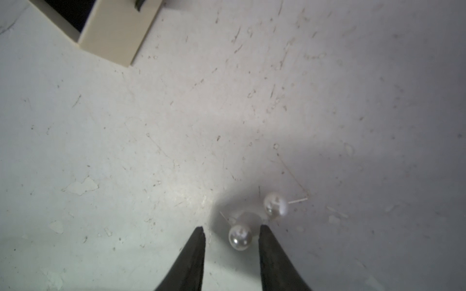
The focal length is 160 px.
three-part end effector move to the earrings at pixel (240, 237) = 0.5 cm right; 0.4 cm down; 0.2 cm forward
